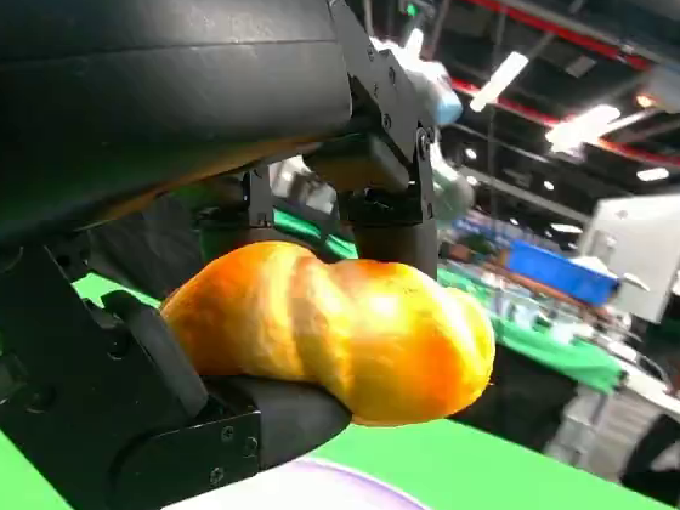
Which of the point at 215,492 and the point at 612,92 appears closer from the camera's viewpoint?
the point at 215,492

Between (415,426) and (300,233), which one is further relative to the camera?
(300,233)

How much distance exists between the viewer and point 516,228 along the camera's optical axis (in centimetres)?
530.1

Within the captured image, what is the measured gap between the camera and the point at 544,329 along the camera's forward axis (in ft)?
3.211

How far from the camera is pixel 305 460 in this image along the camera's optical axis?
0.296 metres

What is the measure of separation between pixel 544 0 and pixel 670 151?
2.437 meters

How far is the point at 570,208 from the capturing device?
518.9cm

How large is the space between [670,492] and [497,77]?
4522 millimetres

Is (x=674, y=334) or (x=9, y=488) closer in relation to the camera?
(x=9, y=488)

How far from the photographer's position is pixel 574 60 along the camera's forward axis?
426.8cm

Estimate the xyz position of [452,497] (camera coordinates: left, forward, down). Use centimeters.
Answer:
(-8.9, 37.2, 19.3)

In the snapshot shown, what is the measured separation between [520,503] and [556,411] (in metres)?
0.596

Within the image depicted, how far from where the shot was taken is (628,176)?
5.061 meters

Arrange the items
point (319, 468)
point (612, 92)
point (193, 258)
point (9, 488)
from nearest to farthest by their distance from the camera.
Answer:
point (9, 488) < point (319, 468) < point (193, 258) < point (612, 92)

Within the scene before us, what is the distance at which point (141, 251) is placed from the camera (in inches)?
44.12

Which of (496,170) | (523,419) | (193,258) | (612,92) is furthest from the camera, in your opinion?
(496,170)

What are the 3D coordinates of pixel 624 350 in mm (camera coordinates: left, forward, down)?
(-731, 1187, 246)

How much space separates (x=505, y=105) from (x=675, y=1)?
2.345 meters

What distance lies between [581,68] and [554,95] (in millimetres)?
497

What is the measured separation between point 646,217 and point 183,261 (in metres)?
1.204

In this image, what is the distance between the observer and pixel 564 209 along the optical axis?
5.198m

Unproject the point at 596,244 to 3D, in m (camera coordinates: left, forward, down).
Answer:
(-0.766, 1.390, -0.031)

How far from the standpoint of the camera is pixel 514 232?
5312 millimetres
